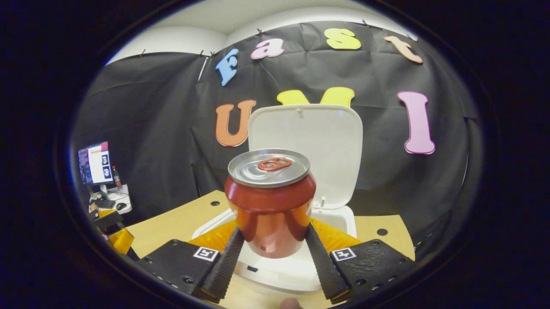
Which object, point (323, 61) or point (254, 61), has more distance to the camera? point (254, 61)
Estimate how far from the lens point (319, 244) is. 0.084 m
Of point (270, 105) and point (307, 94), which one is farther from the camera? point (270, 105)
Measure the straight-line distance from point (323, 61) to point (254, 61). 0.422 m
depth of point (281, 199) 0.076 m
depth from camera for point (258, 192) 0.076 m
